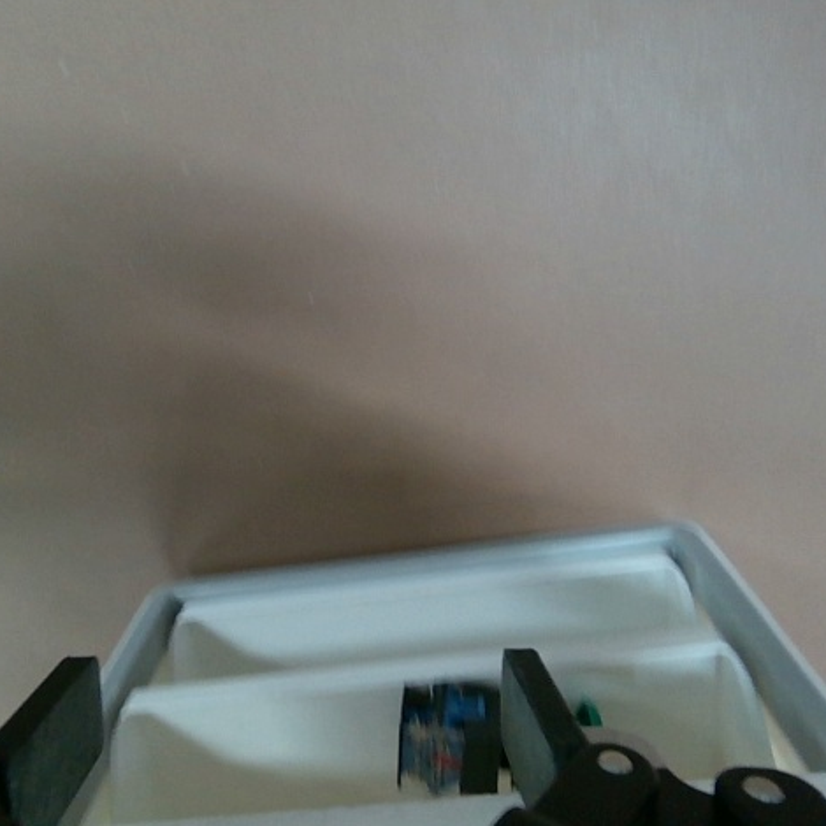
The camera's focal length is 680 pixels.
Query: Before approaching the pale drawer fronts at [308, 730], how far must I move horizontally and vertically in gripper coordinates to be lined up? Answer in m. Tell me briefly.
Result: It's 0.006 metres to the left and 0.081 metres down.
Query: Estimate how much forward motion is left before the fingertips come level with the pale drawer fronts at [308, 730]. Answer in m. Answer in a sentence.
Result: The fingertips would draw even with the pale drawer fronts at [308, 730] after a forward move of 0.112 metres.
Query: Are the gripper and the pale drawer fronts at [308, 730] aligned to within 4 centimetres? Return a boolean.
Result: False
